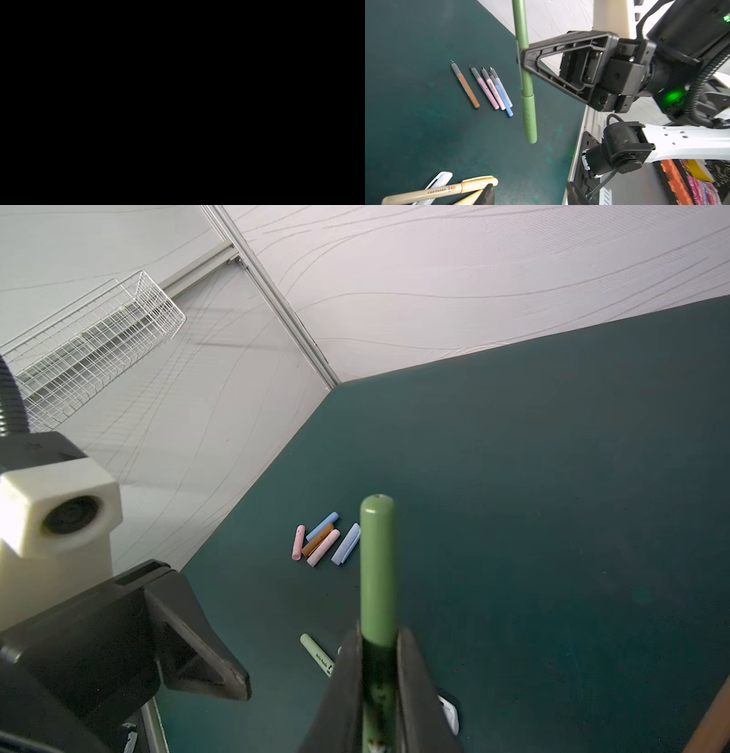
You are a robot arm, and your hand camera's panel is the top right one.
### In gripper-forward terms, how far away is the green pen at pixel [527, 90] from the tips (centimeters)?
7.4 centimetres.

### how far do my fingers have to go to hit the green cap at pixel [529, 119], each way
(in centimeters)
The green cap at pixel [529, 119] is 0.2 centimetres to the right, 0.6 centimetres up and 7.4 centimetres forward.

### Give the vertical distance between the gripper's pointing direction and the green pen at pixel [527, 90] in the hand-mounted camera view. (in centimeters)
Just 3.7 centimetres up.

